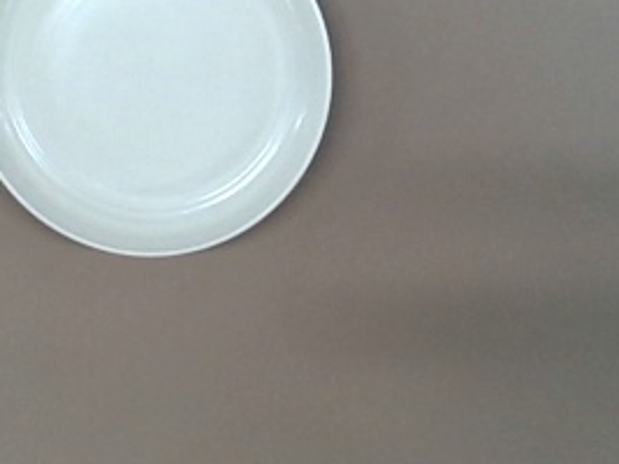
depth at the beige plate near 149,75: 49.3 cm
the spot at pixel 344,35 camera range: 50.3 cm
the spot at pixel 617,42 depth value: 51.9 cm
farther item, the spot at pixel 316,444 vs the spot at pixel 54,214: the spot at pixel 316,444
